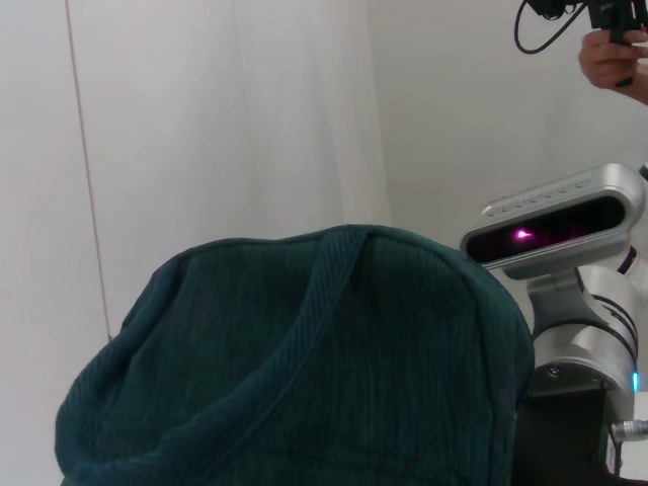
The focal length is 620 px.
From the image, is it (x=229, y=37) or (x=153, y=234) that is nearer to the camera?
(x=153, y=234)

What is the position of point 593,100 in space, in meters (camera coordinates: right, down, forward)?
(0.666, -0.350, 1.501)

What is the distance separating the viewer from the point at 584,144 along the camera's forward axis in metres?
1.509

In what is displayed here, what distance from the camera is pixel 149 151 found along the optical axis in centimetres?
71.1

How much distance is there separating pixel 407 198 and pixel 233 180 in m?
0.830

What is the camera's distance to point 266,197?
97.3 centimetres

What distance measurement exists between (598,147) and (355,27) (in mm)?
656

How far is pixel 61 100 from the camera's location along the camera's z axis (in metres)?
0.596

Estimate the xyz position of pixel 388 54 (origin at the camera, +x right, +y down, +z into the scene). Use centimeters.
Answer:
(18.7, -50.8, 163.8)

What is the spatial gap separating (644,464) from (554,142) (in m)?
1.063

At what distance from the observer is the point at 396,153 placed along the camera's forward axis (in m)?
1.636

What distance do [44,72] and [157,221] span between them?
7.85 inches

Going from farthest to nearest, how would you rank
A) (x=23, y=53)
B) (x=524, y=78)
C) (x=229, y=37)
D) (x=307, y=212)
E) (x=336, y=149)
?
(x=524, y=78) → (x=336, y=149) → (x=307, y=212) → (x=229, y=37) → (x=23, y=53)

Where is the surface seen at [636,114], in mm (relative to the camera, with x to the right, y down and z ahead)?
(756, -311, 1477)

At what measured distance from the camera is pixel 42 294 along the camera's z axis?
550mm

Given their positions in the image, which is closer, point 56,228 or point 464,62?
point 56,228

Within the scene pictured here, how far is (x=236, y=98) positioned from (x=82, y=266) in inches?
16.34

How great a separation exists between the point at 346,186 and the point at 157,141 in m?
0.657

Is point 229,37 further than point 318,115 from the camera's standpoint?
No

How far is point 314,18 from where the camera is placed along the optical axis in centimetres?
126.8

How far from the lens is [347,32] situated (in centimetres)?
145.8

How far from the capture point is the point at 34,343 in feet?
1.763

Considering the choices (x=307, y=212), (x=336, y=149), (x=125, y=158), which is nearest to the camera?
(x=125, y=158)
